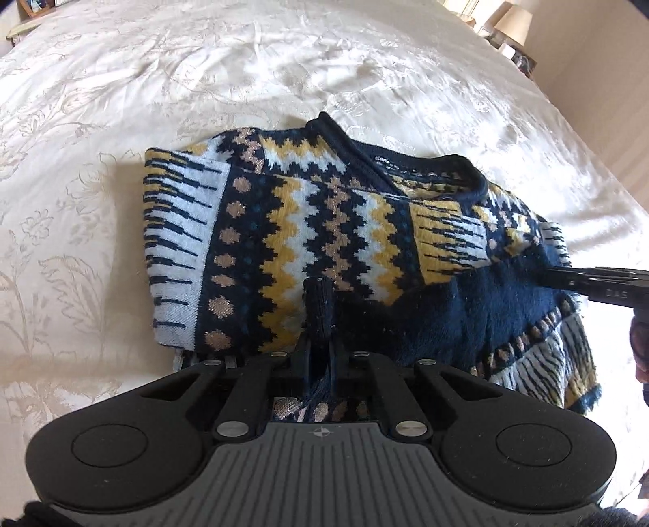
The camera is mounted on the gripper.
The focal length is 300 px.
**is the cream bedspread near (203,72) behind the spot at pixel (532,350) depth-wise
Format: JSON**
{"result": true}

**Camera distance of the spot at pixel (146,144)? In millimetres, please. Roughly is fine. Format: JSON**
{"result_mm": 210}

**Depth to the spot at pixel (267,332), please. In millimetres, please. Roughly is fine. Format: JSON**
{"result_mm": 161}

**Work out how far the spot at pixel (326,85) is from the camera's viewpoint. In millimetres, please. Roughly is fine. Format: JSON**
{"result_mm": 340}

